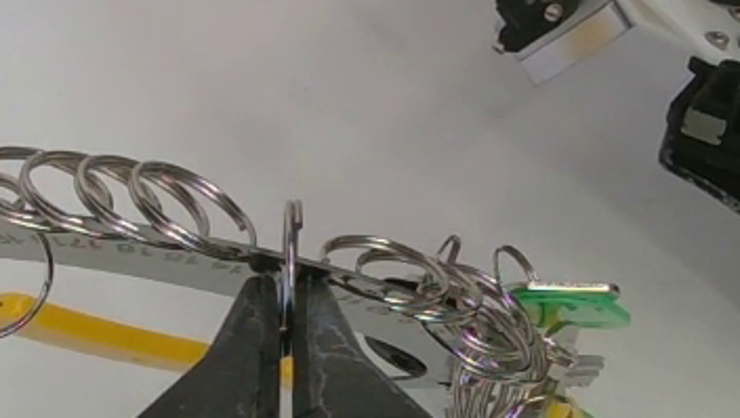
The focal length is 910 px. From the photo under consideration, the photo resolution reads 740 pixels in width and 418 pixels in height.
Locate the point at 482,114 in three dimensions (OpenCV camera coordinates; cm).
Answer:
(4.6, -3.9, 37.9)

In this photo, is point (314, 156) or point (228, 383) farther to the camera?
point (314, 156)

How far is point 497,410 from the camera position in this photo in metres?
0.19

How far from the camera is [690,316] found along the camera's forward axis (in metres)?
0.31

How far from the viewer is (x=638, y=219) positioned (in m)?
0.33

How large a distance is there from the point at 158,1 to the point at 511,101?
22.0 centimetres

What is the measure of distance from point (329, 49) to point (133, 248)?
0.30 metres

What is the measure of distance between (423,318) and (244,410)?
0.232 feet

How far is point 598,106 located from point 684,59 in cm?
3.7

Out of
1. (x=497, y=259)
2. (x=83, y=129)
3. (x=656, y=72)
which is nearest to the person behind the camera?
(x=497, y=259)

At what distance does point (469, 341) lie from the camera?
16.6 cm

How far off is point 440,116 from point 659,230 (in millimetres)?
104

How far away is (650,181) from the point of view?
1.111 ft

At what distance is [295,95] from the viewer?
419 millimetres

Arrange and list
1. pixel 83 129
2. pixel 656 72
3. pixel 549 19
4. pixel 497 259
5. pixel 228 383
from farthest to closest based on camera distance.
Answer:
pixel 83 129
pixel 656 72
pixel 497 259
pixel 549 19
pixel 228 383

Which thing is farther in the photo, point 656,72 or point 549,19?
point 656,72

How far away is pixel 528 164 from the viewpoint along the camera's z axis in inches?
14.14

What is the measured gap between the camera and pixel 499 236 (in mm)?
347

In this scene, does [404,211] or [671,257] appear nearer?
[671,257]

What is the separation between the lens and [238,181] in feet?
1.32

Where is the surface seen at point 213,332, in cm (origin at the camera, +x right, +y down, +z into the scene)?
(-6.2, 4.8, 35.3)

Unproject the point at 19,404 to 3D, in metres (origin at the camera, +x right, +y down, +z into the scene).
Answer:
(-0.149, 0.083, 0.377)

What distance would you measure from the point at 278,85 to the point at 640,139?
167mm
